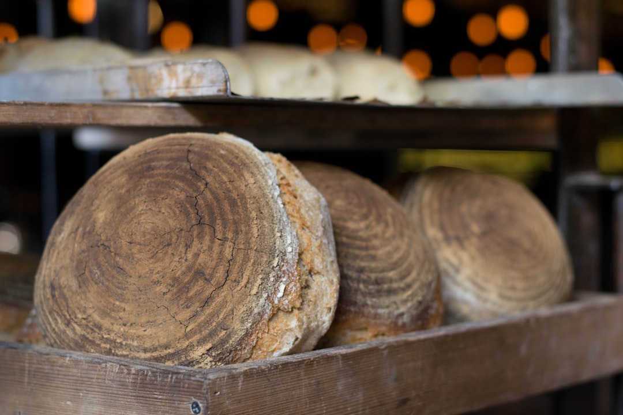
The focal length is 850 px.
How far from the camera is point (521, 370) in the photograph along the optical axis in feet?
6.35

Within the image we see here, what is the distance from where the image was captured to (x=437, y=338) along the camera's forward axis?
5.56 ft

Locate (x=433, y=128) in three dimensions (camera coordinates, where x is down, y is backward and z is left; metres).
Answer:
(-0.20, -2.15, -0.31)

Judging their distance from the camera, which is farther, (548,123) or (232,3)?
(232,3)

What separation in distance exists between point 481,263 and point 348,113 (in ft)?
1.60

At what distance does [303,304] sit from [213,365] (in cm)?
19

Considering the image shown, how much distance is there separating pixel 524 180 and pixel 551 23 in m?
3.20

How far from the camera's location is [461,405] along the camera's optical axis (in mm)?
1780

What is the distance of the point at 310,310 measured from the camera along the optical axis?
1465 millimetres

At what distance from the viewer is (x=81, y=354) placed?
4.54 ft

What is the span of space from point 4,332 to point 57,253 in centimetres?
33

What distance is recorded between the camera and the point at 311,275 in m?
1.49

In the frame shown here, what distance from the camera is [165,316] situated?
4.54 feet

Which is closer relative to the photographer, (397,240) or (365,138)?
(397,240)

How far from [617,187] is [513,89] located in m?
0.42

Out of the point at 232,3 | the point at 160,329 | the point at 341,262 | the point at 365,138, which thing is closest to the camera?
the point at 160,329

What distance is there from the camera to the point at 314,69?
237 centimetres

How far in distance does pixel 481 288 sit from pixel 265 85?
2.59ft

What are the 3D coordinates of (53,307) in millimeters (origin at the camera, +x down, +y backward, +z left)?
(177, -1507, 457)

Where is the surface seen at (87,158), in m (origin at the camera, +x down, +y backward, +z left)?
(-0.25, -4.39, 1.15)

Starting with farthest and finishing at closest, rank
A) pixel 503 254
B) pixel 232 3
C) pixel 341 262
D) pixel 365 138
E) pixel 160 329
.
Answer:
pixel 232 3, pixel 365 138, pixel 503 254, pixel 341 262, pixel 160 329

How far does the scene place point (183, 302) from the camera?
1.38 m
